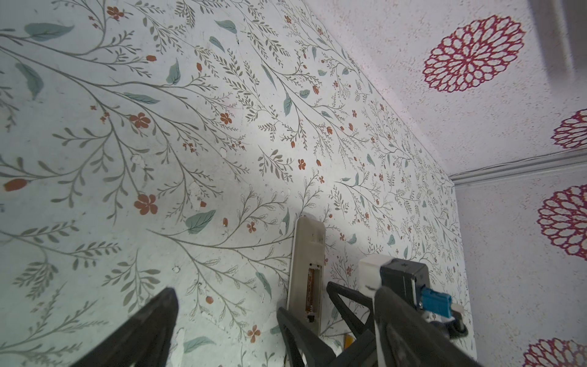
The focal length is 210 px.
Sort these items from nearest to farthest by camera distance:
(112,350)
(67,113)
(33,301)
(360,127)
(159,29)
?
(112,350), (33,301), (67,113), (159,29), (360,127)

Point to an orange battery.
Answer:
(348, 341)

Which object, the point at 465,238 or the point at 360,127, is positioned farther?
the point at 465,238

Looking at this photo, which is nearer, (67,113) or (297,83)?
(67,113)

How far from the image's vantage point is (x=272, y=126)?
29.6 cm

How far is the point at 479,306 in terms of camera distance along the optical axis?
627 millimetres

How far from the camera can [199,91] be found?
0.241m

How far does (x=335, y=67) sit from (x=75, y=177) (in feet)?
1.498

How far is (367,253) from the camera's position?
1.197 feet

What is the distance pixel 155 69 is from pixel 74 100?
7.7 cm

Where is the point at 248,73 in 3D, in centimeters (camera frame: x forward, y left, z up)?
(29.1, 3.9, 14.3)

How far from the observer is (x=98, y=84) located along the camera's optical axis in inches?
7.27

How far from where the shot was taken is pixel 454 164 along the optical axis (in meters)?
0.759

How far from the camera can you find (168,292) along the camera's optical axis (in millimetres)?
81

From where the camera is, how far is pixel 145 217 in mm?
185

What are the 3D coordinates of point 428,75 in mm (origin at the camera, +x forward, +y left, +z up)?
(532, -397, 257)

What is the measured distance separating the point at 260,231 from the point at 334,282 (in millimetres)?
145

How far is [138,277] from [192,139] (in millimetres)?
132
